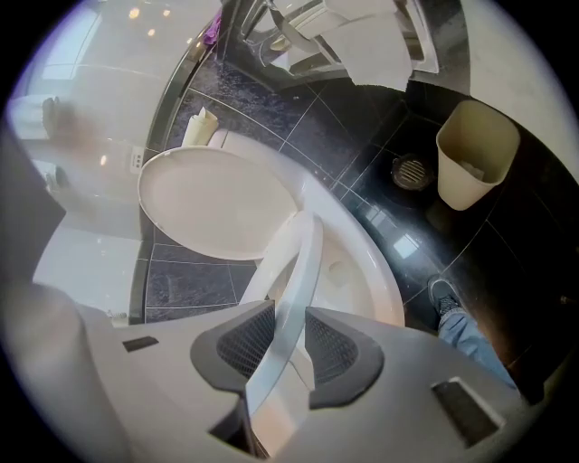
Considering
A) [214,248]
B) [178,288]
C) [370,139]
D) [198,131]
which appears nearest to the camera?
[198,131]

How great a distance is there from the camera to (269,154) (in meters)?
0.380

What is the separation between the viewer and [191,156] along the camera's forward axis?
24.6 cm

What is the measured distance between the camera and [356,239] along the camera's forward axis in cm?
28.6

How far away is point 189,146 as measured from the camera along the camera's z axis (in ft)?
0.748

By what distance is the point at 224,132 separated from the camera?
32.2cm

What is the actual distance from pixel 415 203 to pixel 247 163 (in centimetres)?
67.3

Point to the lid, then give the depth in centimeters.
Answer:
(213, 203), 34.5 centimeters

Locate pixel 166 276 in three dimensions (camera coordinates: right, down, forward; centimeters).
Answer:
(-56.0, 18.2, 48.0)

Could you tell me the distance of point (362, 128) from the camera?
560mm

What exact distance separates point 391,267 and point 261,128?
2.549 ft

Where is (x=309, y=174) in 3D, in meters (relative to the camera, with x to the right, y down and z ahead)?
(0.068, -0.207, 0.438)

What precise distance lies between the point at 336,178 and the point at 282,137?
41.9cm

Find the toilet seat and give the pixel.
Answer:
[306, 243]

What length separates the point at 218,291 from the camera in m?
0.603

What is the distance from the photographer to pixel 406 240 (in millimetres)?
485

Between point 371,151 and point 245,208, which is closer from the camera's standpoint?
point 245,208

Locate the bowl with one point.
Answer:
(362, 270)

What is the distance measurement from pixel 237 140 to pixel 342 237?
39.1cm

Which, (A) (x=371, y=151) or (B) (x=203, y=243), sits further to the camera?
(A) (x=371, y=151)
